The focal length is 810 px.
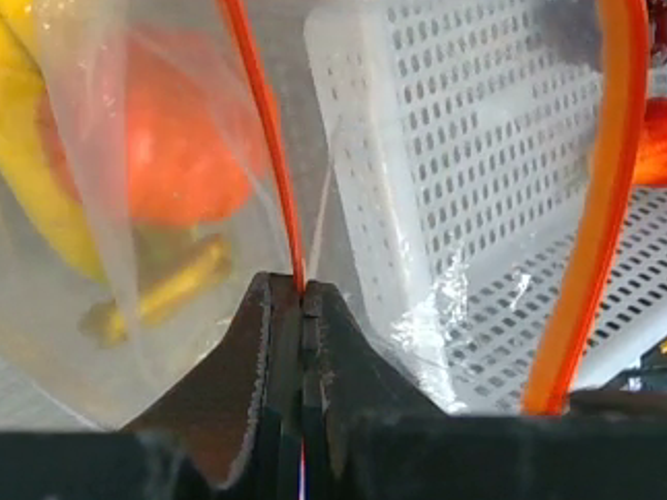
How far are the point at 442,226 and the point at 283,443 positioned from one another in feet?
1.380

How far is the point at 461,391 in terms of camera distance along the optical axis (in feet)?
1.449

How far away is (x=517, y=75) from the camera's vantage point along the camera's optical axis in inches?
20.01

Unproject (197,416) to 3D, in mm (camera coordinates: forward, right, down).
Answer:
(84, -14, 17)

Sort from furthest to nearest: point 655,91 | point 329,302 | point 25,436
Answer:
point 655,91, point 329,302, point 25,436

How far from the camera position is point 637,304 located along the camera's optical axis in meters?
0.493

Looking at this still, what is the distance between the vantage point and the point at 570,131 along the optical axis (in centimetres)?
55.1

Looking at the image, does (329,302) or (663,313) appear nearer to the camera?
(329,302)

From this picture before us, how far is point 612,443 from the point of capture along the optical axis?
35 mm

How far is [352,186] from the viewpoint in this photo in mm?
355

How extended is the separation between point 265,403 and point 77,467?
0.180ft

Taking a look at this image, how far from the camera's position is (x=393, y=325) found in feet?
1.215

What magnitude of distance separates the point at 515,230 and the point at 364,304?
0.627 feet

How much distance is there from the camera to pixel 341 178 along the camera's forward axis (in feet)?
1.184

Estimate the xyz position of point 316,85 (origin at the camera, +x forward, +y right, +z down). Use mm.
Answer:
(352, -7, -72)

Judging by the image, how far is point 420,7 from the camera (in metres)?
0.450

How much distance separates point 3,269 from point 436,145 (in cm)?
25.2

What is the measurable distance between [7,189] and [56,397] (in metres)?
0.102

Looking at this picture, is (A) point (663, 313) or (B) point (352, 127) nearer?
(B) point (352, 127)

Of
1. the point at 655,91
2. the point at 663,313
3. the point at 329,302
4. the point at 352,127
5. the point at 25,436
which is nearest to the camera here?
the point at 25,436

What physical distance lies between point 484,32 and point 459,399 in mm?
217

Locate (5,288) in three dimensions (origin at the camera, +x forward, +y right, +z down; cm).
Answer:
(35.3, -14.4, 1.7)

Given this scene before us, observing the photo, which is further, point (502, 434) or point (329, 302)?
point (329, 302)
